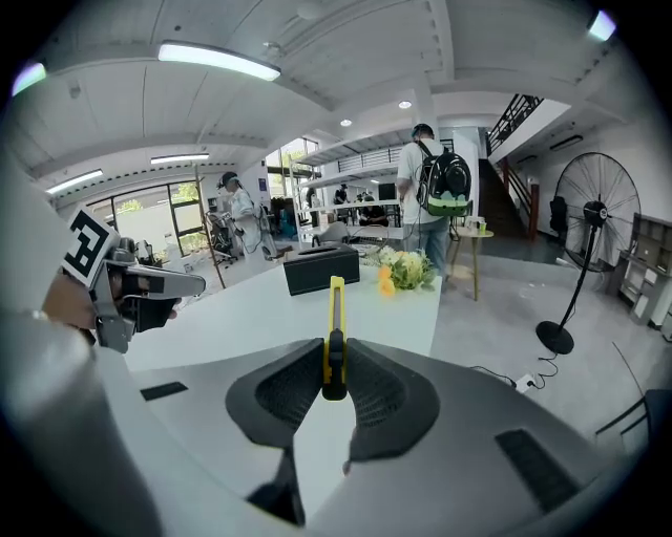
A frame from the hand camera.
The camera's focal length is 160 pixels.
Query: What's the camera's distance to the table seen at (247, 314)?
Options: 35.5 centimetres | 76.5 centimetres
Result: 35.5 centimetres
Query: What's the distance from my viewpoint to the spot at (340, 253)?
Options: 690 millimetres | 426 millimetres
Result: 426 millimetres
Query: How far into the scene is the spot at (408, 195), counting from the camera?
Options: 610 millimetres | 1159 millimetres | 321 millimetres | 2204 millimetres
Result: 1159 millimetres
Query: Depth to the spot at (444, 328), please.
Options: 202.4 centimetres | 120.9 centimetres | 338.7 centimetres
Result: 120.9 centimetres
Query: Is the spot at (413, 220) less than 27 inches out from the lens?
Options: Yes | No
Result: No
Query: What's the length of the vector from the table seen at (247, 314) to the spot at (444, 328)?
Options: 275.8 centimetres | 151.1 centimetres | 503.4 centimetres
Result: 151.1 centimetres
